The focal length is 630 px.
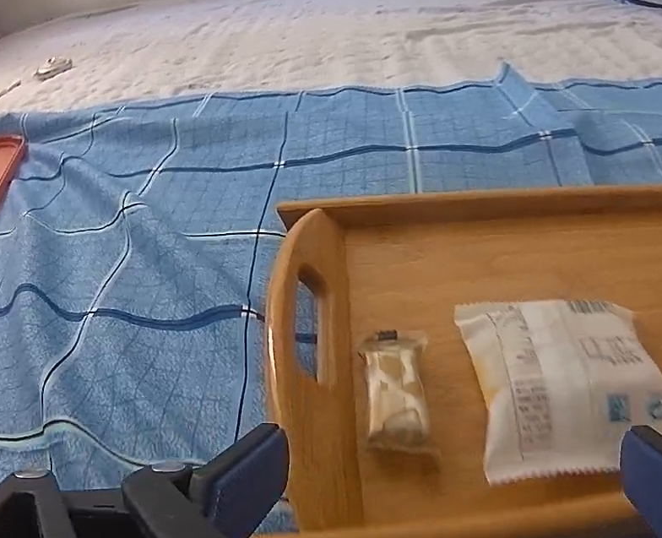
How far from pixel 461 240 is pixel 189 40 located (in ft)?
2.555

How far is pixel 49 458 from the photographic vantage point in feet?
0.851

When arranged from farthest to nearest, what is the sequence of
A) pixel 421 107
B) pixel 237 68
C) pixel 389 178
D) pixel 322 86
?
1. pixel 237 68
2. pixel 322 86
3. pixel 421 107
4. pixel 389 178

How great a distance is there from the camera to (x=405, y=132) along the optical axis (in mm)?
520

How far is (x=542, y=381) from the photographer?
0.773 feet

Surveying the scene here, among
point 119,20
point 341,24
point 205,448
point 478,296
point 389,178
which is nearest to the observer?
point 205,448

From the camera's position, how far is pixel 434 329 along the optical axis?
0.317 meters

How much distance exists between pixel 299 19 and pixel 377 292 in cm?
84.4

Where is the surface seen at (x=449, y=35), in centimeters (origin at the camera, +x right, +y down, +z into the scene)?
(16.8, -35.1, 89.3)

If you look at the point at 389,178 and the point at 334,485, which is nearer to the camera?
the point at 334,485

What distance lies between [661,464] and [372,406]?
0.159 meters

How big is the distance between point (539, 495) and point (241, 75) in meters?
0.664

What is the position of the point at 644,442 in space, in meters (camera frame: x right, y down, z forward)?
(0.064, 0.037, 0.117)

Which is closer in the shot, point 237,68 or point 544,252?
point 544,252

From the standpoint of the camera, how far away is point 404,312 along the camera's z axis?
1.086 ft

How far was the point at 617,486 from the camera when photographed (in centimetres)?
21.7

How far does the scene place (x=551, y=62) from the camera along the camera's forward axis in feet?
2.497

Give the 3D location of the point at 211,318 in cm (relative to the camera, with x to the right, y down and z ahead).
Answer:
(-6.5, 2.6, 33.6)

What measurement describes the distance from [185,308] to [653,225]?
0.303 meters

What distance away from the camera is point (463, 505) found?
0.735ft

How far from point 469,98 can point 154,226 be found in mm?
371

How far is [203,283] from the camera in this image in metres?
0.354

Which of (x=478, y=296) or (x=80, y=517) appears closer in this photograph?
(x=80, y=517)
